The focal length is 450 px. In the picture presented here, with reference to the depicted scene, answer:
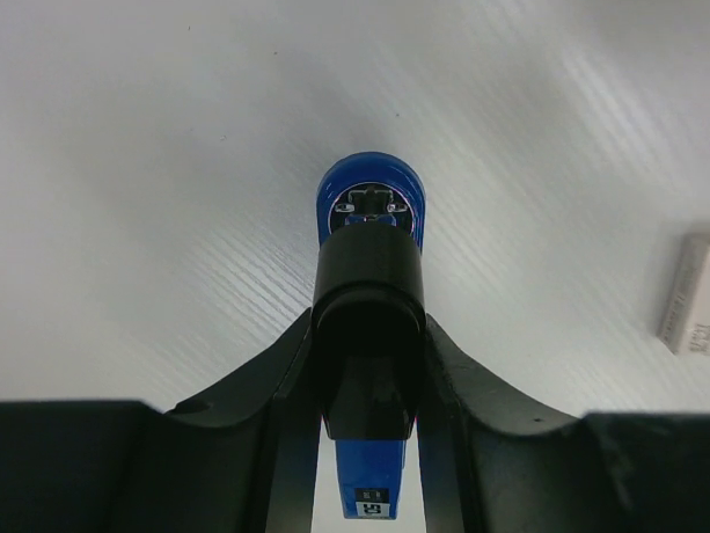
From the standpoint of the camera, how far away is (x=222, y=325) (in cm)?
21.6

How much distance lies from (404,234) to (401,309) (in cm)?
2.4

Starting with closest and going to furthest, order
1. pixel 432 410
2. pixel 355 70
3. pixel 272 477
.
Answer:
pixel 272 477 < pixel 432 410 < pixel 355 70

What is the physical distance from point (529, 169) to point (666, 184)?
0.06 metres

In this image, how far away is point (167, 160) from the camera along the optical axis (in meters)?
0.19

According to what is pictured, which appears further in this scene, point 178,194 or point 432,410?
point 178,194

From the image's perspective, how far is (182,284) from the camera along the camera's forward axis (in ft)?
0.69

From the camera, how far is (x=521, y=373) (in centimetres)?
22.2

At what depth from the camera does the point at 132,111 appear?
7.19 inches

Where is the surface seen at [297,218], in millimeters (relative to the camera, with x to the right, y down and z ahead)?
(-25, -21, 197)

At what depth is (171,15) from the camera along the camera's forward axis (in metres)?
0.17

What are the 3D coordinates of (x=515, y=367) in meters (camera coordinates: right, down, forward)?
(0.080, 0.050, 0.221)

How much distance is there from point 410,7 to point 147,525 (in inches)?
7.02

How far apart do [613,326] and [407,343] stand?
0.505 feet

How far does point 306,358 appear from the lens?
105 millimetres

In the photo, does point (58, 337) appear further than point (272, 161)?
Yes

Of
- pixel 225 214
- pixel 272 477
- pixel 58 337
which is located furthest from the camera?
pixel 58 337

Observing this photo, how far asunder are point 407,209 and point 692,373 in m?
0.18

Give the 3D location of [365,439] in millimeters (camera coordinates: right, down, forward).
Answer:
(3, 50, 131)

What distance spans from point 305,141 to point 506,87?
0.08 metres

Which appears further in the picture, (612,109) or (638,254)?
(638,254)

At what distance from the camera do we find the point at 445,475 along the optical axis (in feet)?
0.28

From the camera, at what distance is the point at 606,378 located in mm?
223
